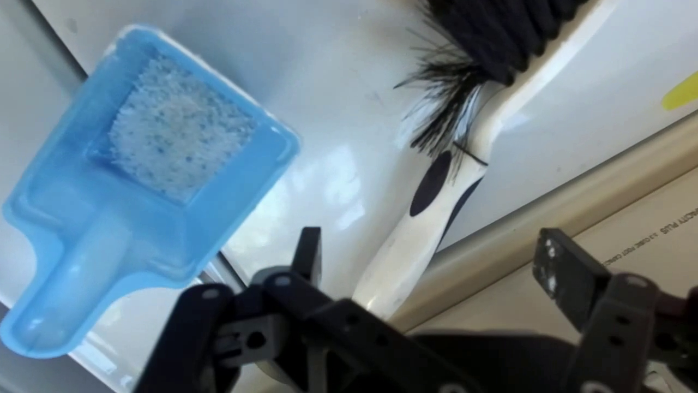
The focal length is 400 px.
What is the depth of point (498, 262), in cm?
26.9
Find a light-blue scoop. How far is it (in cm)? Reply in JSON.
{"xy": [163, 157], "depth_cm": 16.3}
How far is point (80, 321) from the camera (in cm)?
14.8
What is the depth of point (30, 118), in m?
0.149
